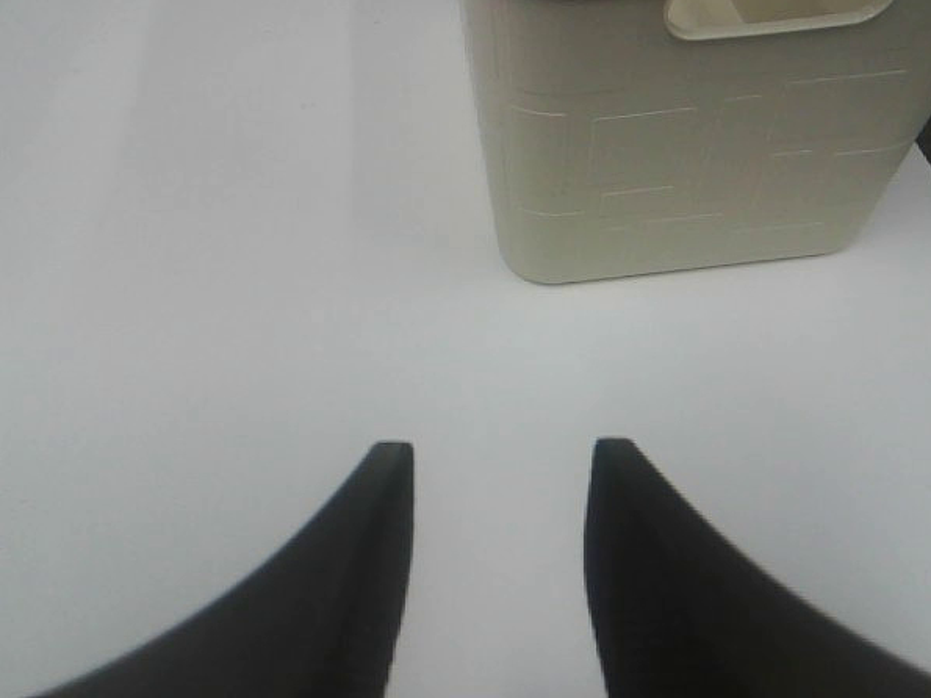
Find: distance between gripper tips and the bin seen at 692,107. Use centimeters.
25.8 cm.
